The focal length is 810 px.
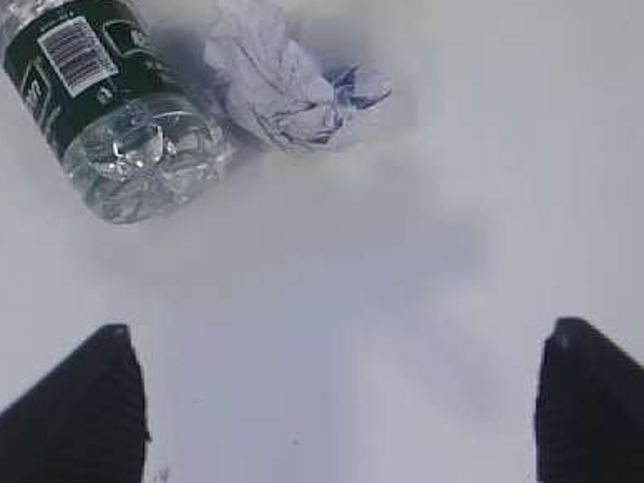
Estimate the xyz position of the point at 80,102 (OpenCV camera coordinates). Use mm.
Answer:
(-96, -55, 323)

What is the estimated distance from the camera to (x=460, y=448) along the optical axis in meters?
0.339

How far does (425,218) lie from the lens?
358mm

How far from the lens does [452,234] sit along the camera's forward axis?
35.5 centimetres

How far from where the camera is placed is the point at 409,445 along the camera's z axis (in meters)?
0.341

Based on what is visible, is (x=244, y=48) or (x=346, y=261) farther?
(x=346, y=261)

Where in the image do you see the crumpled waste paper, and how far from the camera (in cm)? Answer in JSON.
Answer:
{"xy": [287, 72], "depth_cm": 30.9}

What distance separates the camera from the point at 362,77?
1.167 ft

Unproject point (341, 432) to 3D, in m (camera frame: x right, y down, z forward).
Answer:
(0.008, 0.079, 0.345)

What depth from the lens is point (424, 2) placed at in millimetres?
377

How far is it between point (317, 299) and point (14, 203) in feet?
0.486

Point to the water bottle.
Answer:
(88, 72)

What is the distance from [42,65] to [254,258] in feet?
0.392

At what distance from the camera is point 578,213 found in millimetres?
351

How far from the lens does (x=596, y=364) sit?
0.332 ft

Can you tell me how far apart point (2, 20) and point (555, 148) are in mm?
244

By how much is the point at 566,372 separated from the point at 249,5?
0.779ft

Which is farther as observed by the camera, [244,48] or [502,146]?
[502,146]
